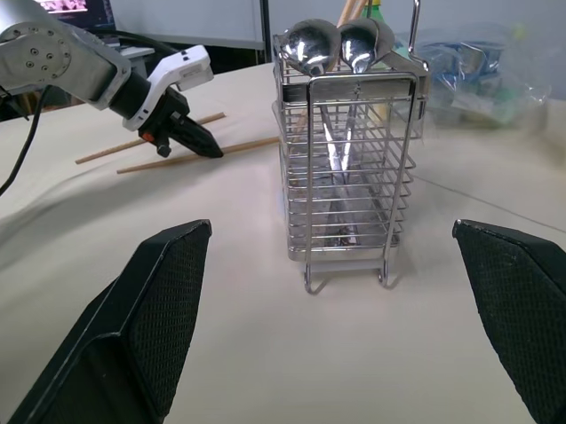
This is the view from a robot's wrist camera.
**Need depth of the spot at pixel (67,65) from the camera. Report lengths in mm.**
307 mm

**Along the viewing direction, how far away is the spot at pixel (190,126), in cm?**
42.0 cm

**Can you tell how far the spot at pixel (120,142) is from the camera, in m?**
0.505 m

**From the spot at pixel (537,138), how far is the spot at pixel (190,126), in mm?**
443 mm

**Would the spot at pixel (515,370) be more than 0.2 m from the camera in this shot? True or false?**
false

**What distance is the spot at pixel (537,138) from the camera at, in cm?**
45.2 cm

